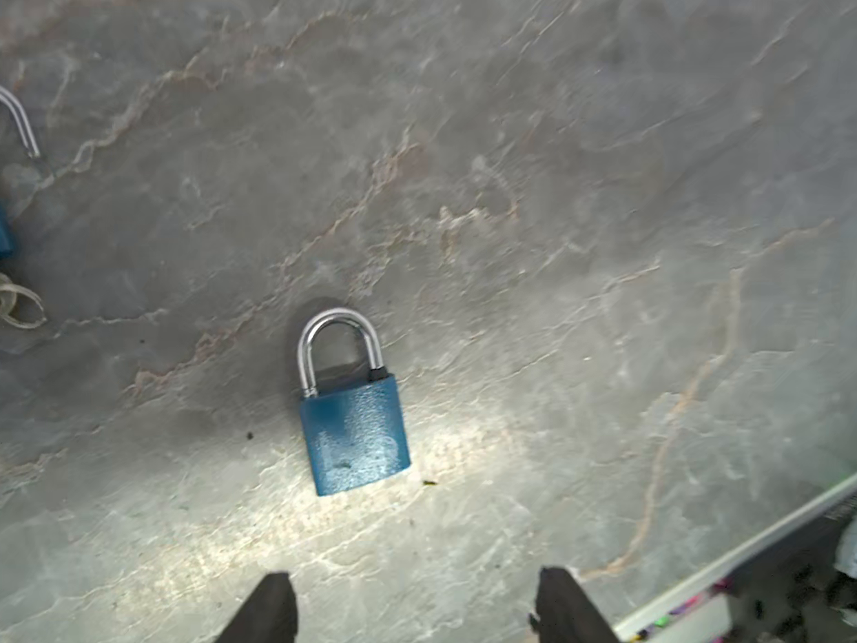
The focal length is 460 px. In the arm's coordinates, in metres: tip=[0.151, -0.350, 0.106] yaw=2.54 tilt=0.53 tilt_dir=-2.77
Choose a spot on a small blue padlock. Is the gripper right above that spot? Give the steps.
Small blue padlock: pixel (355, 435)
Spot straight below the gripper: (334, 479)
Gap right in the image ~ 0.008 m
Gap up in the image ~ 0.015 m
Image right, in the arm's axes = (cos(yaw), sin(yaw)) = (cos(2.54), sin(2.54)) = (-0.824, 0.566)
Image up, in the arm's axes = (-sin(yaw), cos(yaw)) = (-0.566, -0.824)
Move = gap right * image right + gap up * image up = 0.008 * (-0.824, 0.566) + 0.015 * (-0.566, -0.824) = (-0.015, -0.008) m
Goal = tip + move = (0.151, -0.350) + (-0.015, -0.008) = (0.136, -0.358) m
Length of the move = sqrt((-0.015)**2 + (-0.008)**2) = 0.017 m
Lined up (within 0.02 m)? 0.017 < 0.02, so yes
